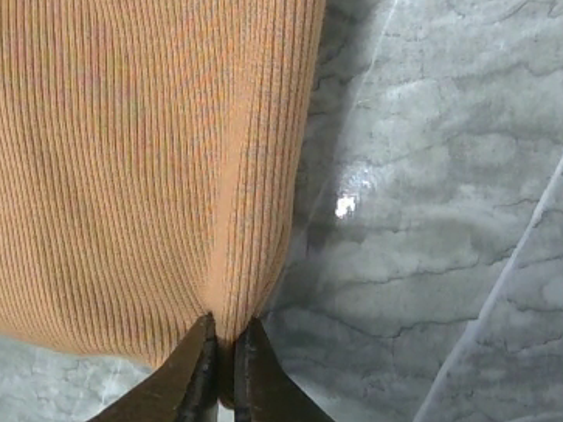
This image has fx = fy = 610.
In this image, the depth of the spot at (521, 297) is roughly one hundred twenty millimetres.
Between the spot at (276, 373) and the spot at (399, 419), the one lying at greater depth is the spot at (399, 419).
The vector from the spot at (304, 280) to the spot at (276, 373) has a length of thirty-seven millimetres.
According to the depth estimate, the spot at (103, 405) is one hundred eighty-one millimetres from the camera.
